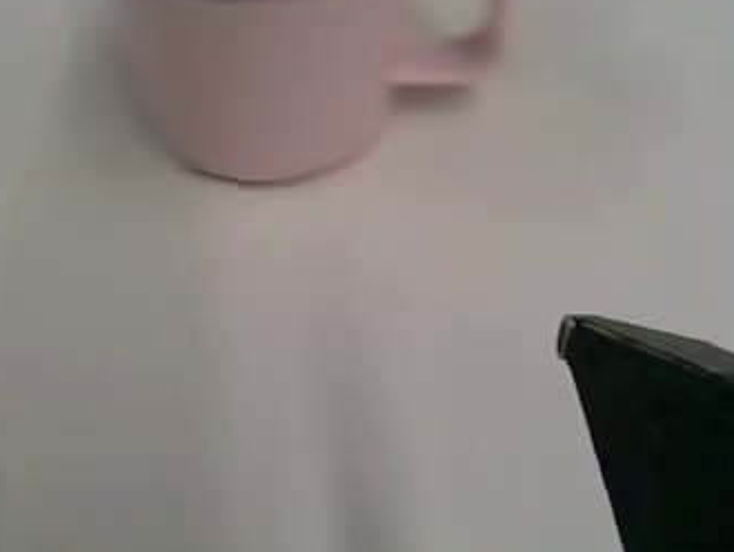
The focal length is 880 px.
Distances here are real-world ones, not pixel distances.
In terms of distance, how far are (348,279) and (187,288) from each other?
4.0 cm

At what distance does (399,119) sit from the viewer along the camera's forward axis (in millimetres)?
254

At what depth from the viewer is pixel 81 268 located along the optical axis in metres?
0.22

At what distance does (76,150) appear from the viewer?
0.24 meters

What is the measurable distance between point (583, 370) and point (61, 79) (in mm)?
209

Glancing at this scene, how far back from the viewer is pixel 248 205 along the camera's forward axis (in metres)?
0.23

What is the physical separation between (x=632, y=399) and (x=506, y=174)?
0.16 m

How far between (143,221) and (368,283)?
0.06 metres

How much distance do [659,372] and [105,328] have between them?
15.2 centimetres

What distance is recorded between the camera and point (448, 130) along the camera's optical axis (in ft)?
0.83

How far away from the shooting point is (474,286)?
22.3 cm

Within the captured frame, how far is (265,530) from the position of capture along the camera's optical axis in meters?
0.18

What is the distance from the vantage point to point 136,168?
24.1cm

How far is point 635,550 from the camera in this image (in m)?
0.09

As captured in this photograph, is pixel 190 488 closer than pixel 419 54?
Yes

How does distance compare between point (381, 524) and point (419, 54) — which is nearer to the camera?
point (381, 524)

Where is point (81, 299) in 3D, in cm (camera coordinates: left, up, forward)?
(7.2, -0.6, 21.4)

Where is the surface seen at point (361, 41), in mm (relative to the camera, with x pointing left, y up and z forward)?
(2, 53, 202)

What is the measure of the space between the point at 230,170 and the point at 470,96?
0.08 m

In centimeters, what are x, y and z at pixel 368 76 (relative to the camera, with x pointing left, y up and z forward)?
(0.0, 4.8, 21.3)
